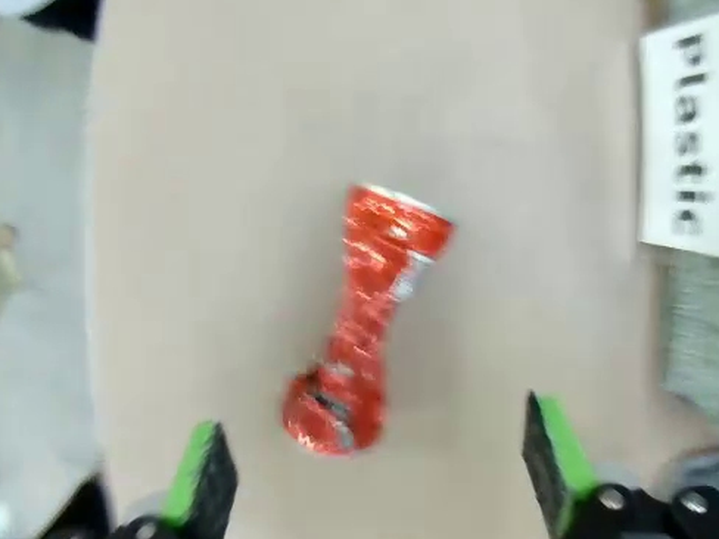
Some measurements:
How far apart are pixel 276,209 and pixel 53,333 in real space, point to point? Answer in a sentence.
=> It comes to 120.6cm.
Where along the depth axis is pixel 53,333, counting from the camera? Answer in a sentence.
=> I'd estimate 120.5cm.
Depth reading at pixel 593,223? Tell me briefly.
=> 25.9cm.
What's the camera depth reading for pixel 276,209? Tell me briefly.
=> Estimated at 27.2cm.
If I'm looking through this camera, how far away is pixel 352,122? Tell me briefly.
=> Around 26.5cm.
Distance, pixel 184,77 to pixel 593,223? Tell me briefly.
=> Roughly 23.2cm in a straight line.
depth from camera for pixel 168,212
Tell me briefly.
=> Estimated at 27.7cm.
